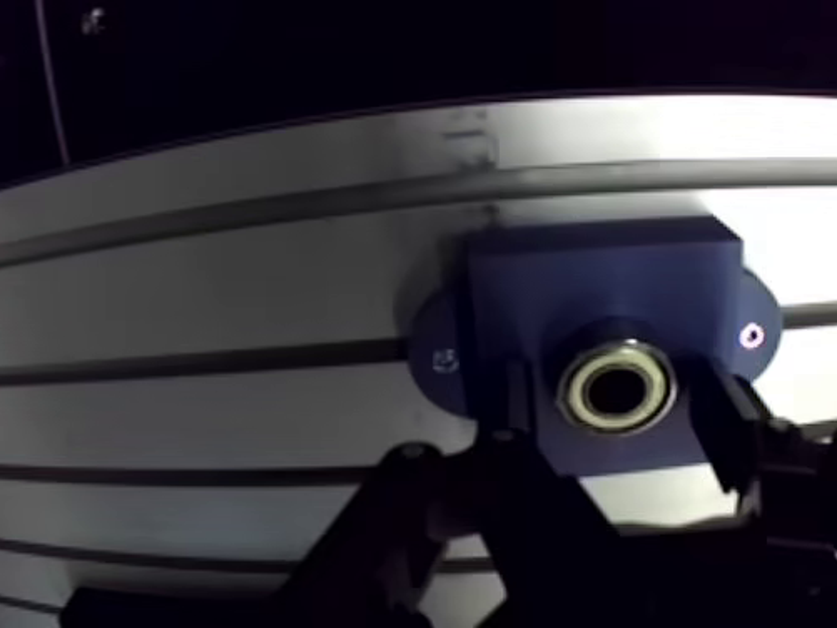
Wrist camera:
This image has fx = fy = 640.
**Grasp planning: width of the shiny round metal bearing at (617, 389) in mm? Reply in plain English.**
Close to 33 mm.

